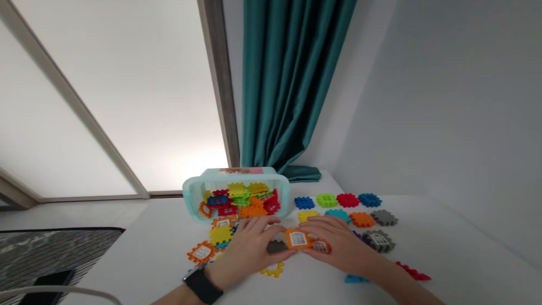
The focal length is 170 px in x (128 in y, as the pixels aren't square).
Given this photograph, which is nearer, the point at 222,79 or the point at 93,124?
the point at 222,79

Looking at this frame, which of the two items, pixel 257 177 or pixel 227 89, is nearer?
pixel 257 177

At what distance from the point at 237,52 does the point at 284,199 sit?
0.84 metres

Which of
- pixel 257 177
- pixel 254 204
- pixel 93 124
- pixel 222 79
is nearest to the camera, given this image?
pixel 257 177

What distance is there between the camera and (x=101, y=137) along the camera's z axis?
1.05m

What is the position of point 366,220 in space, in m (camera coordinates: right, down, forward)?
(0.254, 0.241, 0.430)

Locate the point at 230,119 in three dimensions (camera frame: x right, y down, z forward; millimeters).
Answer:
(-224, -232, 991)

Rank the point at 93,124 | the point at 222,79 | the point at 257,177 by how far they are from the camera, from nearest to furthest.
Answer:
the point at 257,177 < the point at 222,79 < the point at 93,124

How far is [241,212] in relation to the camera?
43.7cm

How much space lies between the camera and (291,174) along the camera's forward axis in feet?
3.62

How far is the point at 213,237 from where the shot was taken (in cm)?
36.3

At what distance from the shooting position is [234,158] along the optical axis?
3.663 ft

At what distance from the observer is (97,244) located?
1.702ft

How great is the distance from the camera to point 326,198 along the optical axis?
1.648 feet

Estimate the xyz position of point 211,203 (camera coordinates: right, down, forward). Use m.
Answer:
(-0.163, 0.186, 0.453)

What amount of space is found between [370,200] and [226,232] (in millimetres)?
437

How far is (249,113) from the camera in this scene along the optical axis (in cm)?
81.0

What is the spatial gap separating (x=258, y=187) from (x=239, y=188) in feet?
0.18

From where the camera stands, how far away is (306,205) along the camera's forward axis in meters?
0.48

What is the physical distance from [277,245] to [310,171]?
2.531ft

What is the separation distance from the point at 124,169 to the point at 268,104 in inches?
46.63

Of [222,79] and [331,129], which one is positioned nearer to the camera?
[222,79]

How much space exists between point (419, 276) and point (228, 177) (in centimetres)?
47.5
